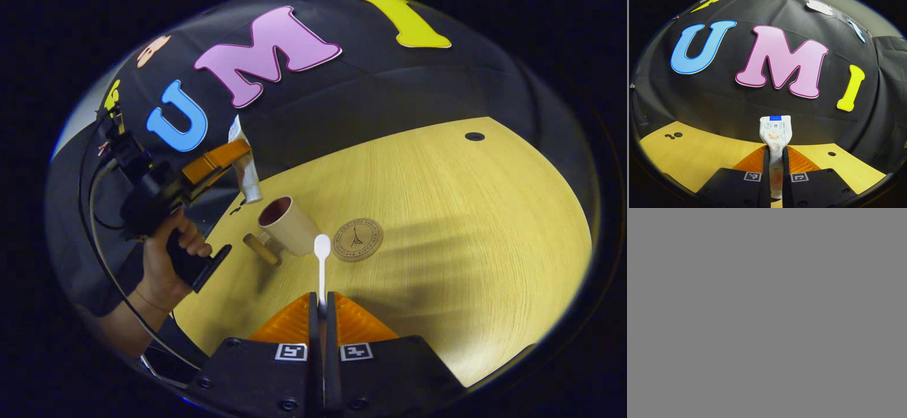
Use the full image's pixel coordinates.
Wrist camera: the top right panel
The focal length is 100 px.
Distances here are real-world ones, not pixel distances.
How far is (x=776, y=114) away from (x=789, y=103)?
81 millimetres

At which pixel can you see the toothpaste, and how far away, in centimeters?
[776,135], 13.0 centimeters

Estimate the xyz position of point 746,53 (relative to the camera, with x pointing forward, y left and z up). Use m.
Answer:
(0.329, 0.088, 0.216)

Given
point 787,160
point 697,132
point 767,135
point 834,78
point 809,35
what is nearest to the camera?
point 787,160

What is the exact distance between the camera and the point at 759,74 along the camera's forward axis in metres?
0.36

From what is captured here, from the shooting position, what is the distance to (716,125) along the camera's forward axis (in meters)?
0.44

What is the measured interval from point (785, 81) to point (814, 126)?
0.31 m

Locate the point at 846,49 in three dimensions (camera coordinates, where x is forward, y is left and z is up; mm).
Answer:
(326, -403, 336)

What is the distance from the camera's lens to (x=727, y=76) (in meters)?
0.35

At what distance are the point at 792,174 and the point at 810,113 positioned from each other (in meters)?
0.42

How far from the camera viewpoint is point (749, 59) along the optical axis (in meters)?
0.34

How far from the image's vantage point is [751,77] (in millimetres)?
362

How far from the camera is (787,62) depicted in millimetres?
354

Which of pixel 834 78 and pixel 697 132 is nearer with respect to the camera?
pixel 834 78

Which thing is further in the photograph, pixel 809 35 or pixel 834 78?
pixel 834 78

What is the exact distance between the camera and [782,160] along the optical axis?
0.10 metres

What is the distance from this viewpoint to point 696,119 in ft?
1.39

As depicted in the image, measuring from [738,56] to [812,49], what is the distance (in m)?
0.31
